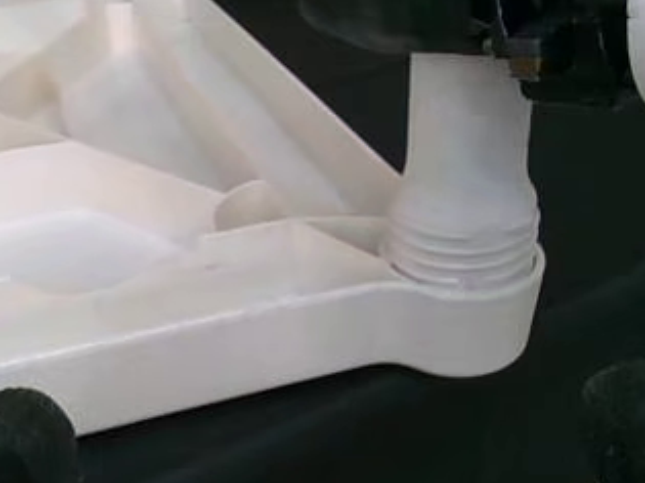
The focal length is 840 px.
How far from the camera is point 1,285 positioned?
0.276 metres

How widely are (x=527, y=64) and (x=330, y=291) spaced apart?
0.104 metres

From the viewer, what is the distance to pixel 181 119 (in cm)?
50.3

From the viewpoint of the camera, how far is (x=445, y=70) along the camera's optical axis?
9.91 inches

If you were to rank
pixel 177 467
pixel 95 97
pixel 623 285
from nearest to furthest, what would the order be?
pixel 177 467, pixel 623 285, pixel 95 97

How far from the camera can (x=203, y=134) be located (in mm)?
474

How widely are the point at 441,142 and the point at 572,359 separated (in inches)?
4.43

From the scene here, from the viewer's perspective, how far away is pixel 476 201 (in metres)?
0.279

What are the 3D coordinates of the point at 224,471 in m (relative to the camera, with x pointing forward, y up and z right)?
(0.259, -0.073, -0.031)

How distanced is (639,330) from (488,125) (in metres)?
0.135

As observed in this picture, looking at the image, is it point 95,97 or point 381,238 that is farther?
point 95,97

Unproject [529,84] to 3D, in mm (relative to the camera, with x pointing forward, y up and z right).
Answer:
(223, 40, 53)

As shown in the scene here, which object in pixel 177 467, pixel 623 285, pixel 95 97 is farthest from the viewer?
pixel 95 97

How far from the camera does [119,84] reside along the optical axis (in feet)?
1.831

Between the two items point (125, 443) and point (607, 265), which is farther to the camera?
point (607, 265)

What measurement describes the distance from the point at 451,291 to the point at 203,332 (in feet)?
0.282

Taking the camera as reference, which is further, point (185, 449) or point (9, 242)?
point (9, 242)

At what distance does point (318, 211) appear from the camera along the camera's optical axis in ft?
1.217

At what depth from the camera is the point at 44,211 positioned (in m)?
0.406

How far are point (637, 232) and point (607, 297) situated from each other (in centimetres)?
5.7

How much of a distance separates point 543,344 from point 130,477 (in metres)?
0.161

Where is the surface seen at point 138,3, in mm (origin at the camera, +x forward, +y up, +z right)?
(636, 179, -139)

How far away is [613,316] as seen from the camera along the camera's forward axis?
0.334 m
